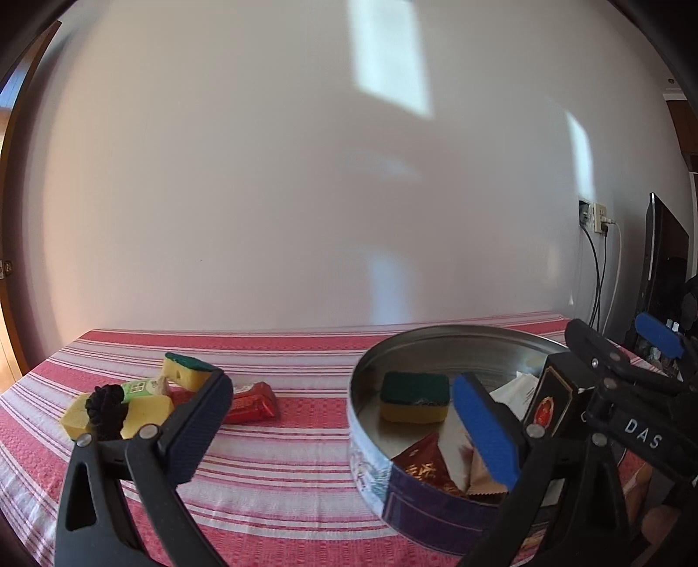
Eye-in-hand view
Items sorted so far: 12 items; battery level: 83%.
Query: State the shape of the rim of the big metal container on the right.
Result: Round, like a circle
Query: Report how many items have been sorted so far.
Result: So far, 12 items have been sorted.
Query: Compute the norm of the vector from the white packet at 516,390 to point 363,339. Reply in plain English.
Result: About 246 mm, straight-line.
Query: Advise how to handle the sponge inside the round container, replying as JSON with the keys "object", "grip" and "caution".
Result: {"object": "sponge inside the round container", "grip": "pinch gently by two opposite sides from above", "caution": "avoid hitting the container's rim or catching the nearby packets"}
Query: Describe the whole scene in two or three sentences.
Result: A table covered with a red and white striped cloth stands in front of a plain pale wall with patches of light on it. On the right is a round metal container holding a sponge and several packets, while more sponges and packets lie in a group on the left. Dark gripper parts with blue pads reach in from the bottom and right of the view.
